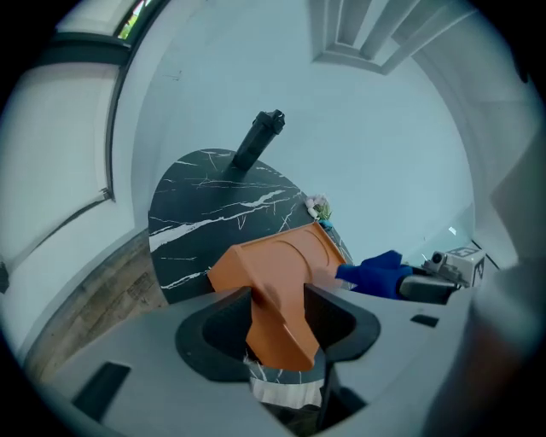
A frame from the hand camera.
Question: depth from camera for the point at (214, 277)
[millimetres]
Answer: Approximately 141 millimetres.

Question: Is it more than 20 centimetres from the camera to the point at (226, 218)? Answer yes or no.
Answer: yes

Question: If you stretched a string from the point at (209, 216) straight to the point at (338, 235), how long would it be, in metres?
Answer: Straight line: 0.685 metres.

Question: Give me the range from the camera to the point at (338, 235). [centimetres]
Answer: 69.5 centimetres, roughly.

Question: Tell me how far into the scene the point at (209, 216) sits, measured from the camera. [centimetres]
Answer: The camera is 21.3 centimetres from the point at (209, 216).

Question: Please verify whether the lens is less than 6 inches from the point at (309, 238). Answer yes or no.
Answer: no

